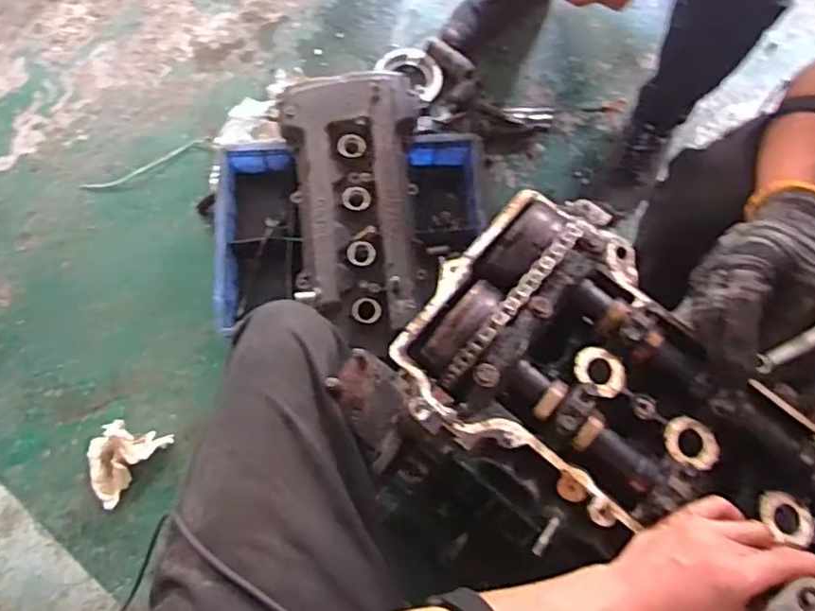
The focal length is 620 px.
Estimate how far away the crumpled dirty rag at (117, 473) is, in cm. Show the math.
Edge pixels: (171, 434), (104, 509)
Real span ≈ 15.8 cm
Span in pixels = √((171 − 104)² + (509 − 434)²) = 101 px
Distance = focal length × real span / span in pixels = 620 × 15.8 / 101 = 97.0 cm
